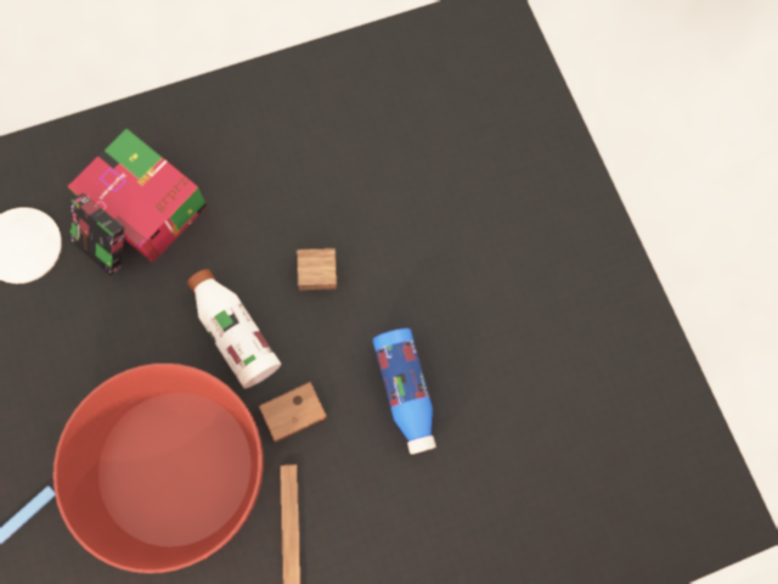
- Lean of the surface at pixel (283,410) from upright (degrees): 90°
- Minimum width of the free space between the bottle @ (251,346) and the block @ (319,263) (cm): 6.9 cm
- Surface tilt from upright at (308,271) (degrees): 90°
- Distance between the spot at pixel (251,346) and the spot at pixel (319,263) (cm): 13.3 cm
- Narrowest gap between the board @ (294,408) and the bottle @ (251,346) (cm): 2.6 cm
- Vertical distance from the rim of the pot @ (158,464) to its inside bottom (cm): 8.5 cm
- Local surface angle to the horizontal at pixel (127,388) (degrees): 78°
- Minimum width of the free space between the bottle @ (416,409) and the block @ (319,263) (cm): 8.2 cm
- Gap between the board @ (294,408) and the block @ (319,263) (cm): 11.6 cm
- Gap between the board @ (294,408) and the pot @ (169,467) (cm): 1.9 cm
